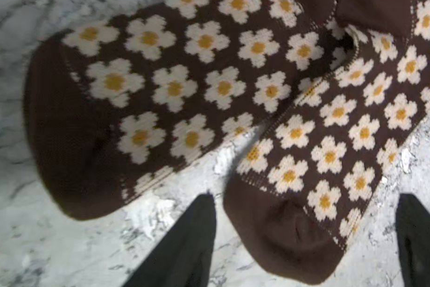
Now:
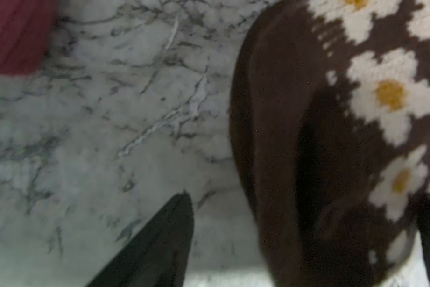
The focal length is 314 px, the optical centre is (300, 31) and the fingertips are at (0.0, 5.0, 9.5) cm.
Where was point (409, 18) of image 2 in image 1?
[125, 41]
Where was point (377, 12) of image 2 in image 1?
[103, 40]
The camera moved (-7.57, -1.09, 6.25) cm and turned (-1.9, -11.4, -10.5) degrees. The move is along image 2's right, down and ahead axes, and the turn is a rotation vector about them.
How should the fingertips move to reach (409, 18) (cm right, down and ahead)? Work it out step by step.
Match in image 1: (125, 41)
Lens distortion: small
Corrected for the turn = (125, 41) rotated by (1.9, 11.4, 10.5) degrees = (201, 6)
Parallax in x = 201 - 409 = -208 px
Pixels from centre = 201 - 300 = -99 px
Depth = (focal length * move right - pixels from centre * move ahead) / parallax = (314 * (-7.57) - (-99) * 6.25) / (-208) = (-2376.98 - (-618.75)) / (-208) = -1758.23 / (-208) = 8.5 cm
Right of the camera = (x - centre x) * depth / focal length = (409 - 300) * 8.5 / 314 = 3.0 cm
Down from the camera = (y - centre y) * depth / focal length = (18 - 31) * 8.5 / 314 = -0.4 cm
From the fingertips = (right, down, depth) - fingertips = (3.0, -0.4, 8.5) - (0.0, 5.0, 9.5) = (3.0, -5.4, -1.0) cm
Between the fingers? no
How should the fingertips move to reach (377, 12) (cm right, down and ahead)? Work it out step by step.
Match in image 1: (103, 40)
Lens distortion: small
Corrected for the turn = (103, 40) rotated by (1.9, 11.4, 10.5) degrees = (183, 2)
Parallax in x = 183 - 377 = -194 px
Pixels from centre = 183 - 300 = -117 px
Depth = (focal length * move right - pixels from centre * move ahead) / parallax = (314 * (-7.57) - (-117) * 6.25) / (-194) = (-2376.98 - (-731.25)) / (-194) = -1645.73 / (-194) = 8.5 cm
Right of the camera = (x - centre x) * depth / focal length = (377 - 300) * 8.5 / 314 = 2.1 cm
Down from the camera = (y - centre y) * depth / focal length = (12 - 31) * 8.5 / 314 = -0.5 cm
From the fingertips = (right, down, depth) - fingertips = (2.1, -0.5, 8.5) - (0.0, 5.0, 9.5) = (2.1, -5.5, -1.0) cm
Between the fingers? no
